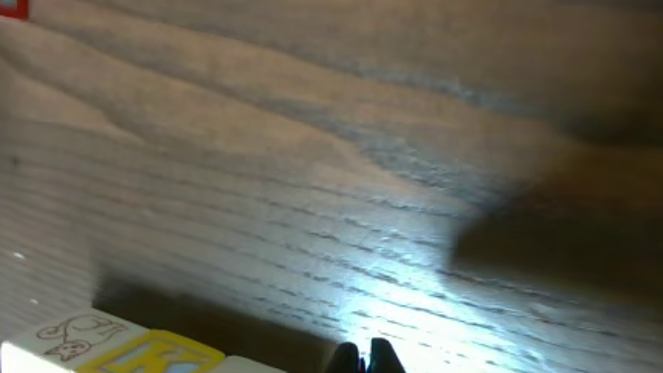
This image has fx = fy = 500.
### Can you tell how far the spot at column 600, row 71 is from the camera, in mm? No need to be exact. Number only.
95

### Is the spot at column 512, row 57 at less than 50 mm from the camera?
No

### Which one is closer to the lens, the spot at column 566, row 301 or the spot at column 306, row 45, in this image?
spot at column 566, row 301

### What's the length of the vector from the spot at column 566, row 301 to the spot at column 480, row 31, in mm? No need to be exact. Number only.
60

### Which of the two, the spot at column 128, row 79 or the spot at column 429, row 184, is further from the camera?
spot at column 128, row 79

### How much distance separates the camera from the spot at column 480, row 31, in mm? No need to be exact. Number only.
104

